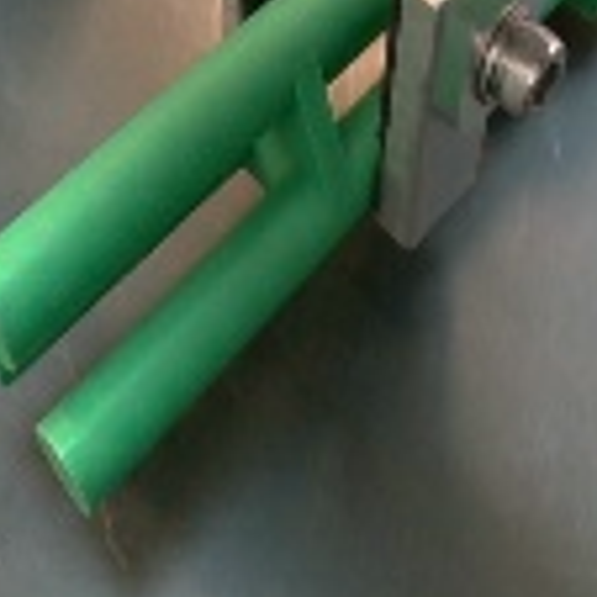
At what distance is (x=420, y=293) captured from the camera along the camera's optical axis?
6.08 inches

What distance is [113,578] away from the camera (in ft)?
0.436

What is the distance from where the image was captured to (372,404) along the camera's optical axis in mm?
145

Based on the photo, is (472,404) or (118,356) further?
(472,404)

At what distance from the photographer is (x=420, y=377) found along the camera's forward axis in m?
0.147

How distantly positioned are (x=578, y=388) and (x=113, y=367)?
0.081 metres

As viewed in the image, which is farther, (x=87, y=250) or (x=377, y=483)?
(x=377, y=483)

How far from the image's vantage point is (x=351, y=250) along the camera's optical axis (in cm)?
15.9

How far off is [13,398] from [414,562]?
0.074 metres

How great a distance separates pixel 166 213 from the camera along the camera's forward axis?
10.9 cm

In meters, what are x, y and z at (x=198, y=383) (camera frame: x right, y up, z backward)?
(-0.014, -0.009, -0.116)

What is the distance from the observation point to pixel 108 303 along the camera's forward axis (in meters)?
0.155

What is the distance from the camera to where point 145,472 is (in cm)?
14.1

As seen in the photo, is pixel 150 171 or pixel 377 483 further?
pixel 377 483

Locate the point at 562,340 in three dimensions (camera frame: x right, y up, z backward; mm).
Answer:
(47, -6, -149)

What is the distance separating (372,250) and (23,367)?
0.243 feet

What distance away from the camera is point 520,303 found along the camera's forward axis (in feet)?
0.500

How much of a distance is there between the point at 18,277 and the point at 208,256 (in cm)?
2.9

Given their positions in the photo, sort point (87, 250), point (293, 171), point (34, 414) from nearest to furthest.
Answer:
point (87, 250), point (293, 171), point (34, 414)

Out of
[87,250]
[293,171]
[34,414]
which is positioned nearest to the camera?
[87,250]

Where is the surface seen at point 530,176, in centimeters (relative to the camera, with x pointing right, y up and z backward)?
(4.7, 1.8, -16.6)

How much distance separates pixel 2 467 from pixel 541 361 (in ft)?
0.312

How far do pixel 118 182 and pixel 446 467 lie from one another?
0.219ft
